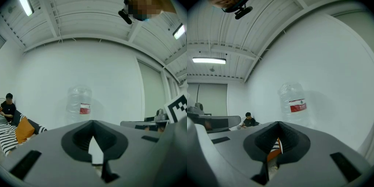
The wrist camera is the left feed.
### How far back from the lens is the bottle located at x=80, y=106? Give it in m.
about 0.481 m

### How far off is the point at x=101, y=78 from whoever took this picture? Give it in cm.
about 86.4 cm

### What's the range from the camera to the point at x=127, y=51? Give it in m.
about 1.083 m

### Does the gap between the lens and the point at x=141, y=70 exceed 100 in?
no

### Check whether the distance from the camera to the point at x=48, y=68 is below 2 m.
yes

